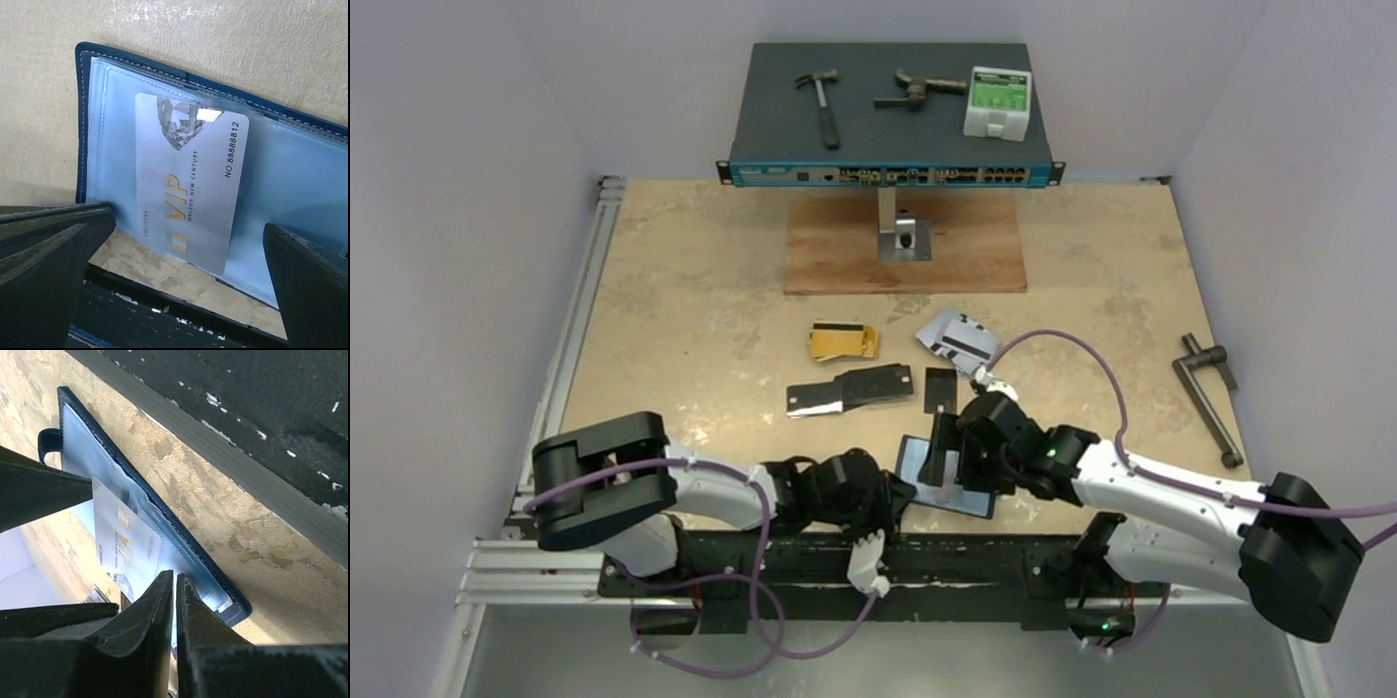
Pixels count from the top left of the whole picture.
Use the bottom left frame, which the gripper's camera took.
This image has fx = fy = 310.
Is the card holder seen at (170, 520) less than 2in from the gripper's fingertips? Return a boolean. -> True
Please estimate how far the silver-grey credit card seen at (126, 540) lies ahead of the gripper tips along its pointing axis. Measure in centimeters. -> 3.5
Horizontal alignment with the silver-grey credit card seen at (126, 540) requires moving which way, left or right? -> left
